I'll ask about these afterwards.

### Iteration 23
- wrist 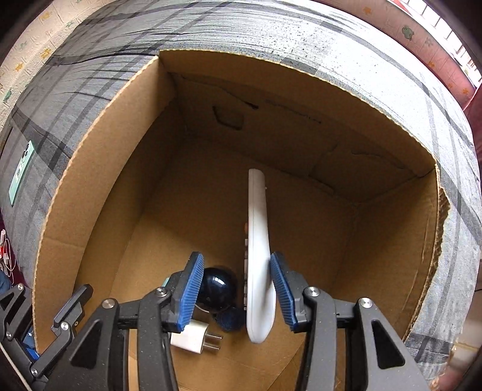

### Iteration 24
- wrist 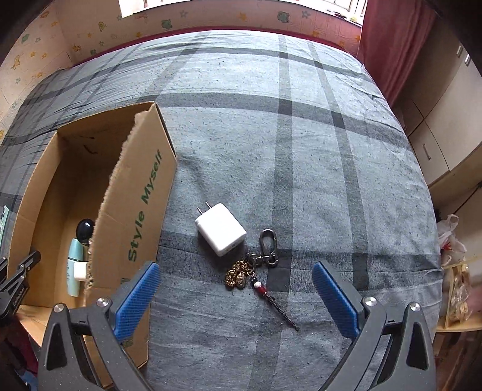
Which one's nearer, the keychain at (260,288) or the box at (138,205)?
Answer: the box
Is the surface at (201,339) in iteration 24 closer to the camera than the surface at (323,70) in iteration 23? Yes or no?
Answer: yes
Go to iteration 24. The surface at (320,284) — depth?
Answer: ~0.093m
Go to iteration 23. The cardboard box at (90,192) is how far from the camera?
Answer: ~0.095m
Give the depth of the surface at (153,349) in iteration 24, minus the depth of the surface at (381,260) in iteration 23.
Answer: 0.059m
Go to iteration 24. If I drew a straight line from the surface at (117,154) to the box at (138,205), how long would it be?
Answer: ~0.152m
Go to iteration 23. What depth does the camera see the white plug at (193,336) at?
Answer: ~0.128m
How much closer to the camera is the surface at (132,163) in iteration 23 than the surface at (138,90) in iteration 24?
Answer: 0.225m
